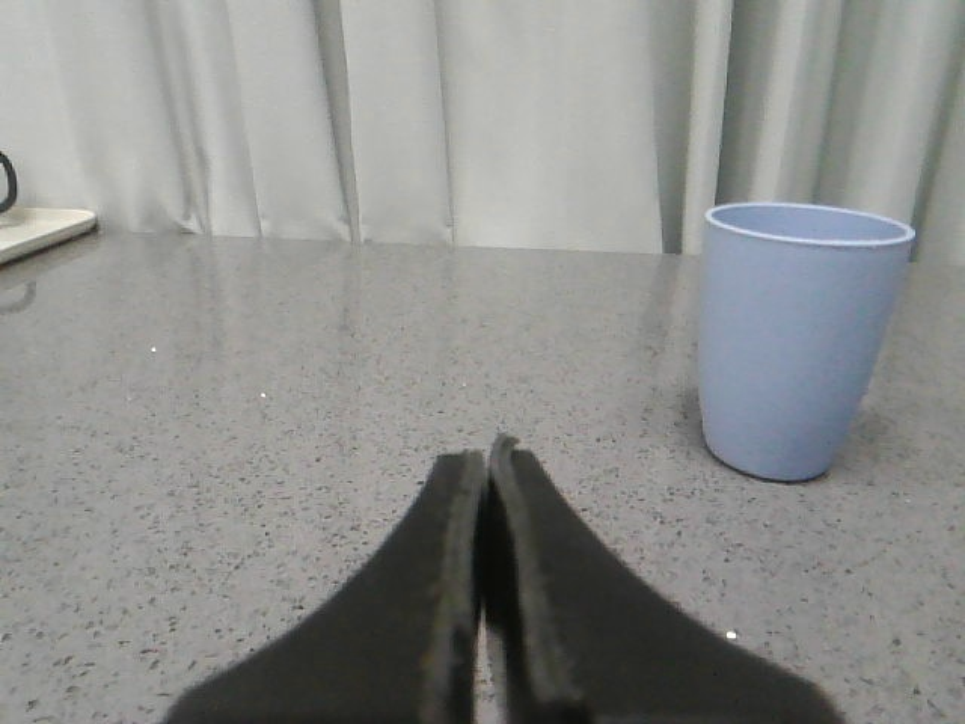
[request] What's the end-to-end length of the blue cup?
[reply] Roughly 4.8 in at its longest.
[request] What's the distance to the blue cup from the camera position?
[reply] Roughly 11.1 in from the viewpoint.
